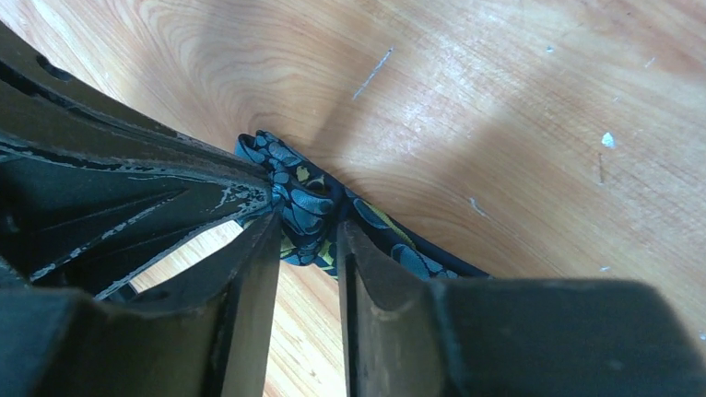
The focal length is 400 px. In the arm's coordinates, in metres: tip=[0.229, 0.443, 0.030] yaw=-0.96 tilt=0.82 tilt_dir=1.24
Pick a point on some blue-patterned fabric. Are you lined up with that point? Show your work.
Blue-patterned fabric: at (320, 203)
Spot straight below the gripper: (307, 221)
Offset right in the image ~ 0.008 m
Offset up in the image ~ 0.010 m
Image right, in the arm's axes = (cos(yaw), sin(yaw)) = (cos(-0.96), sin(-0.96)) = (0.574, -0.819)
Image up, in the arm's axes = (-sin(yaw), cos(yaw)) = (0.819, 0.574)
Move = offset right * image right + offset up * image up = 0.008 * (0.574, -0.819) + 0.010 * (0.819, 0.574) = (0.013, -0.001) m
Goal = tip + move = (0.229, 0.443) + (0.013, -0.001) = (0.242, 0.442) m
Length of the move = sqrt(0.013**2 + (-0.001)**2) = 0.013 m
Lined up (within 0.02 m)? 0.013 < 0.02, so yes
